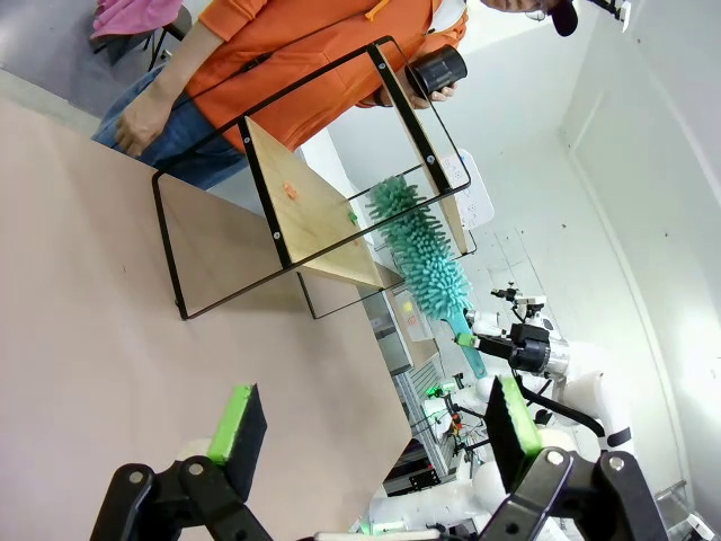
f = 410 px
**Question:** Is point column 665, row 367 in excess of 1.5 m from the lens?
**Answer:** yes

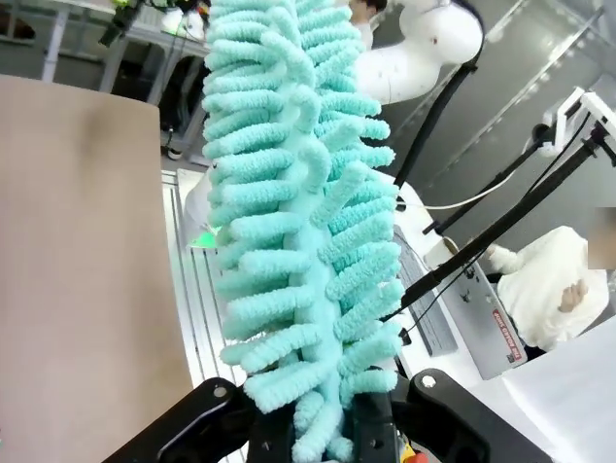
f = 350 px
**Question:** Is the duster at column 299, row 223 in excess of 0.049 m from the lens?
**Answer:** yes

